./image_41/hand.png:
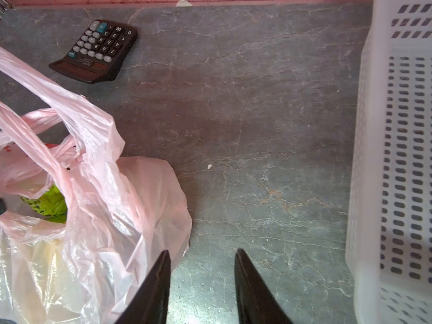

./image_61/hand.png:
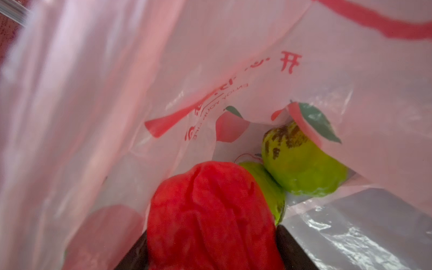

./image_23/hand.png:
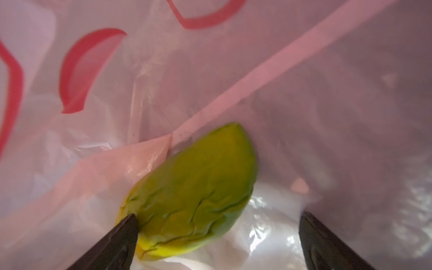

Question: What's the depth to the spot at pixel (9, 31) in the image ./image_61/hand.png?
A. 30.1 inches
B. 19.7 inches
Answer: B

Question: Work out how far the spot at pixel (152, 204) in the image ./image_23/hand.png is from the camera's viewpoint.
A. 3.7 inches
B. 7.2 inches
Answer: A

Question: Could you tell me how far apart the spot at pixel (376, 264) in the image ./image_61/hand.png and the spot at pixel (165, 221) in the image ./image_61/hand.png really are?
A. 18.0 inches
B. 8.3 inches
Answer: B

